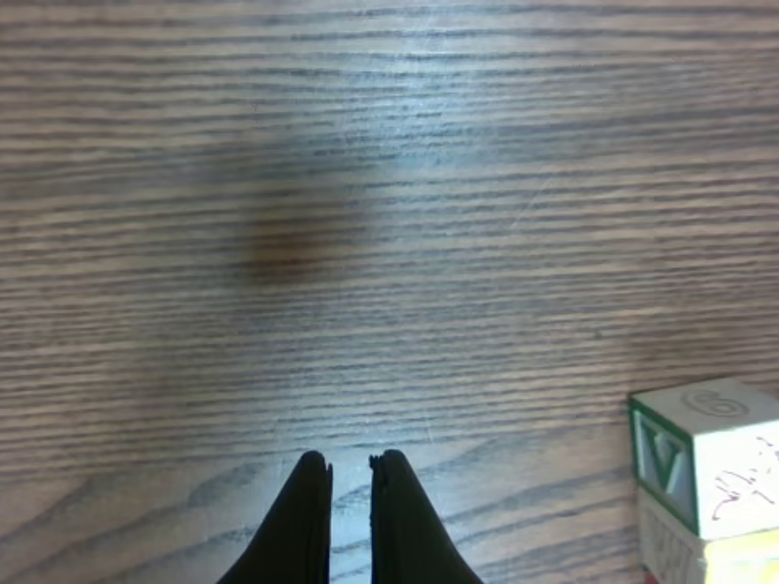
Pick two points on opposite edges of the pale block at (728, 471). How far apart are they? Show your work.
Real size ≈ 4.2 cm
Endpoints: (715, 380), (737, 534)
Size in the image = √((737 − 715)² + (534 − 380)²) = 156 px
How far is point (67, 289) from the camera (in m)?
0.14
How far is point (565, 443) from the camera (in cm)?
15.9
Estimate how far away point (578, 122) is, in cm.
14.3
